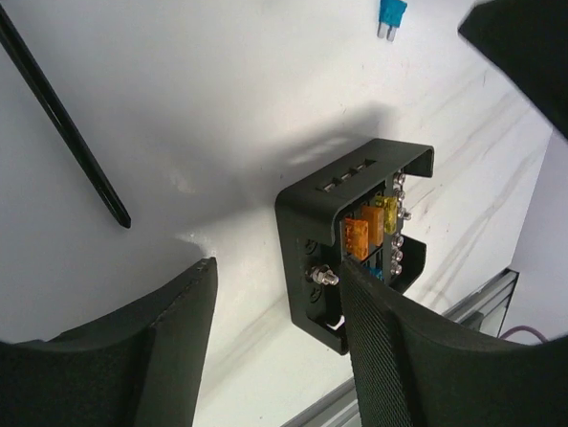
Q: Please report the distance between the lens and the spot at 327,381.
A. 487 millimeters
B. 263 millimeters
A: B
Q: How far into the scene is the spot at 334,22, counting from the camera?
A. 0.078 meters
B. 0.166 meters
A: B
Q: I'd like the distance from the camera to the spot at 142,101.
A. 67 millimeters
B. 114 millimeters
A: B
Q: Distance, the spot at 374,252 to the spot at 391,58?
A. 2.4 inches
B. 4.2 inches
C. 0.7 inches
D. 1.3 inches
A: B
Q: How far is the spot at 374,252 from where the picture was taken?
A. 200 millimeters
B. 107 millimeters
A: A
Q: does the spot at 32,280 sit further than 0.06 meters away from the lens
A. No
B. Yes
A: B
